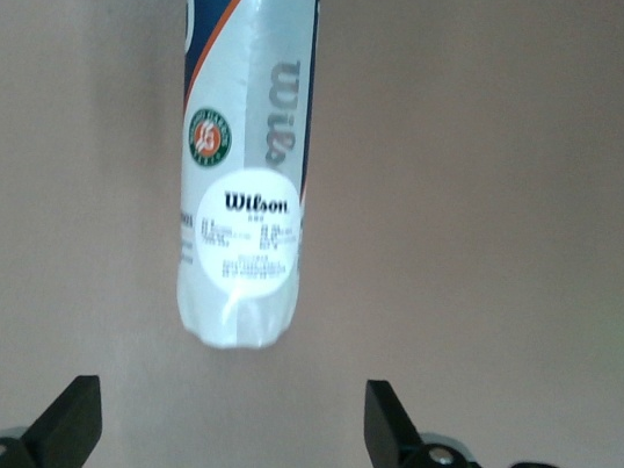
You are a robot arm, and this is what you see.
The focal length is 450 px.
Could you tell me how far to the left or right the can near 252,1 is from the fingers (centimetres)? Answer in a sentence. I need to move sideways to line up with the can, and the move is 0.5 cm right.
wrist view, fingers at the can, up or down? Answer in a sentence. To face the can head-on, the arm should shift in its camera frame up.
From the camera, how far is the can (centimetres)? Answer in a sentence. The can lies at roughly 21.4 cm from the camera.
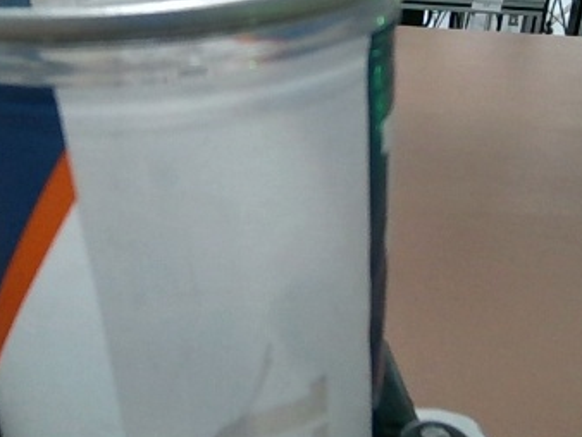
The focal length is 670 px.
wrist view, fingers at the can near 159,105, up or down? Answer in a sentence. To face the can near 159,105 head-on, the arm should shift in its camera frame up.
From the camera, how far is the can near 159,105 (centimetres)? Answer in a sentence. The can near 159,105 lies at roughly 7.9 cm from the camera.
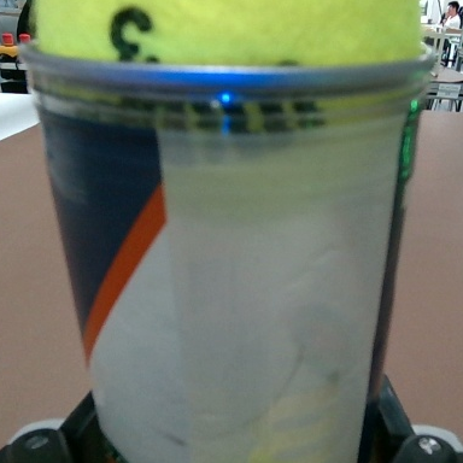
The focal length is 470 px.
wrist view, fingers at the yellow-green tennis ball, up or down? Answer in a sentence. To face the yellow-green tennis ball head-on, the arm should shift in its camera frame up.
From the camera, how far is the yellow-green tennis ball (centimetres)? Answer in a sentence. The yellow-green tennis ball lies at roughly 6.3 cm from the camera.
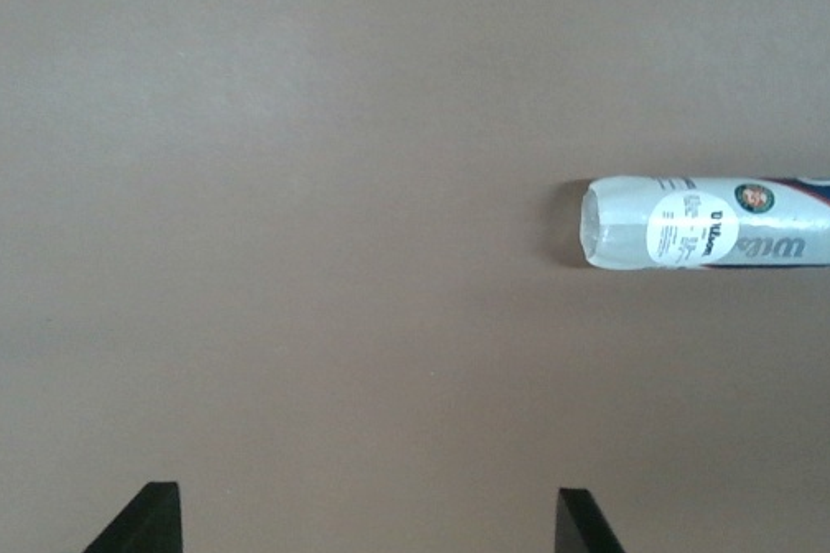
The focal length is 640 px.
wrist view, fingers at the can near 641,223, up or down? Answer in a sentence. To face the can head-on, the arm should shift in its camera frame up.
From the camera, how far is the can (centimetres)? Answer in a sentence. The can lies at roughly 48.3 cm from the camera.
